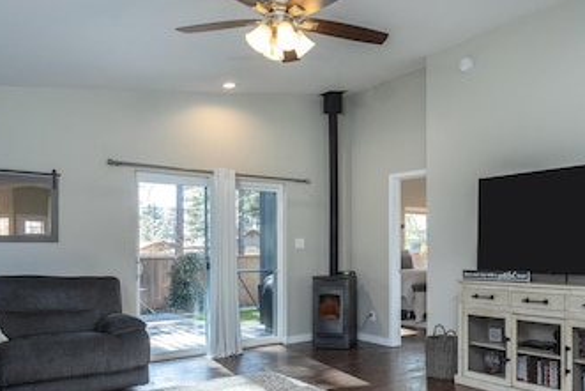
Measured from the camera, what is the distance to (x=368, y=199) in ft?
21.3

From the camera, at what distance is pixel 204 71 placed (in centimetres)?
531

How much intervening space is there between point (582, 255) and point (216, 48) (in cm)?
326

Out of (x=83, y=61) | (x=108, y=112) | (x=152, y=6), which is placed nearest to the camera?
(x=152, y=6)

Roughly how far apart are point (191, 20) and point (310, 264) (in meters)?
3.40

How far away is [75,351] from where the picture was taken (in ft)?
13.4

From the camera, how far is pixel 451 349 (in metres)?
4.30

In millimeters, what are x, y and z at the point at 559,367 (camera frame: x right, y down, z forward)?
(1874, 1200, 3458)

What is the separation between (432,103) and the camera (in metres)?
5.15

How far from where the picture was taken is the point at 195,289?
19.6ft

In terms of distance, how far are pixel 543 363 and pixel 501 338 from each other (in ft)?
1.53

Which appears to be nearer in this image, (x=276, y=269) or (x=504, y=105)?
(x=504, y=105)

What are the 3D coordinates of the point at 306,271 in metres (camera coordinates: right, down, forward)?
(0.19, 0.95, 6.62)

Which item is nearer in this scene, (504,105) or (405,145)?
(504,105)

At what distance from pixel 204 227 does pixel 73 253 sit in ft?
4.23

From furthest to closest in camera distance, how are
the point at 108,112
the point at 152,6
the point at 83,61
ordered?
the point at 108,112
the point at 83,61
the point at 152,6

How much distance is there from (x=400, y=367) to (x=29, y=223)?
3580 millimetres

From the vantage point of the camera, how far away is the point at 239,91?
6185 millimetres

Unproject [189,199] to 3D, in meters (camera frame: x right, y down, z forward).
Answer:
(-1.05, 0.07, 6.06)

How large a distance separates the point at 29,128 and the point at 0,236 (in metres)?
0.98

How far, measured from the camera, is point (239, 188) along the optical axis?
20.8ft

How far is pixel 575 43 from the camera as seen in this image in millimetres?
3921
